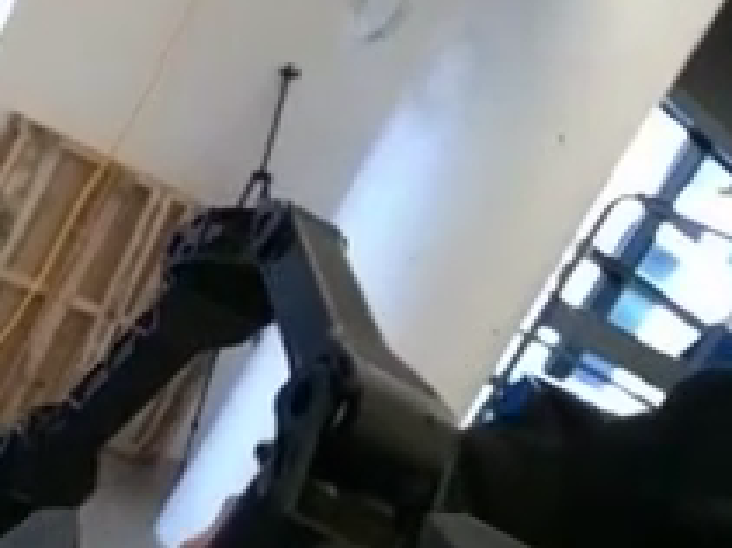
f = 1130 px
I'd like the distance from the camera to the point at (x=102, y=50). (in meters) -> 3.48 meters
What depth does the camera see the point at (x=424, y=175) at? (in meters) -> 3.70 meters
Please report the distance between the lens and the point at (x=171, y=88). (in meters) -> 3.58 meters
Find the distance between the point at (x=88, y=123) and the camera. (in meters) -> 3.52 meters
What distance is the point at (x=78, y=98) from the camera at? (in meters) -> 3.50 meters
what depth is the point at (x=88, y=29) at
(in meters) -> 3.45 meters
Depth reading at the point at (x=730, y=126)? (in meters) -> 5.39 meters
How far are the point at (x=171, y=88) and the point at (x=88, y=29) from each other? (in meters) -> 0.32 meters
